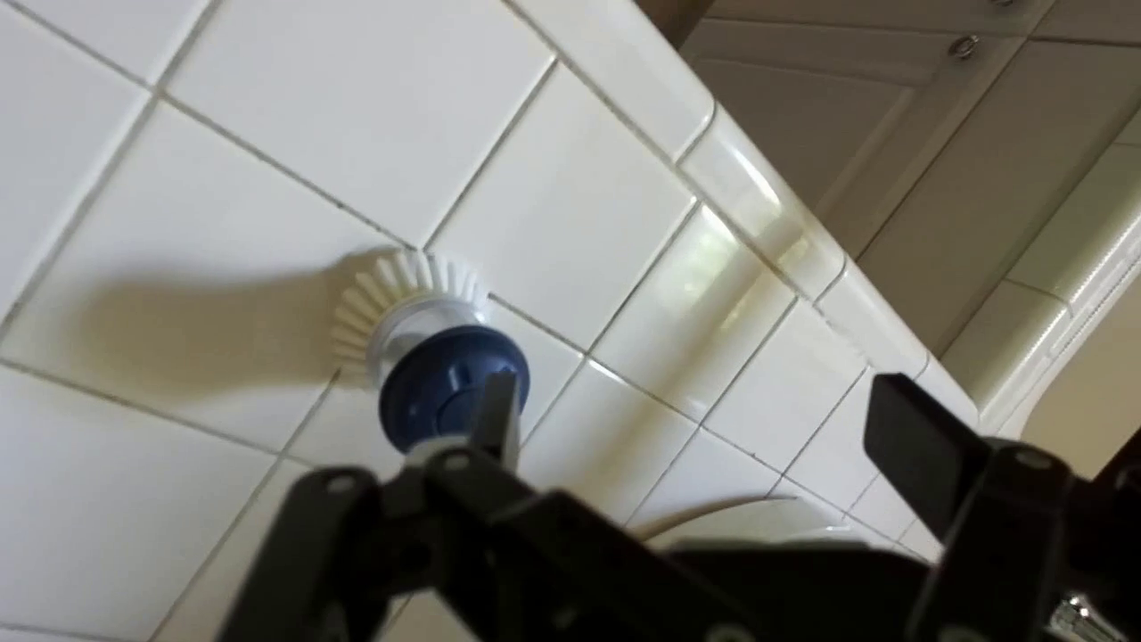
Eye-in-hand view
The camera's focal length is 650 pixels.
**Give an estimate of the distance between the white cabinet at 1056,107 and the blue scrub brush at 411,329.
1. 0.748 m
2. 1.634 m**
1. 0.748 m

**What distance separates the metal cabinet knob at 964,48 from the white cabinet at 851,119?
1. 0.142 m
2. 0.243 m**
1. 0.142 m

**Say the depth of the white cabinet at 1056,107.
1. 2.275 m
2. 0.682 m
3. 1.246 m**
2. 0.682 m

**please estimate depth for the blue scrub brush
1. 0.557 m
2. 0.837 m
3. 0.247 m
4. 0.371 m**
3. 0.247 m

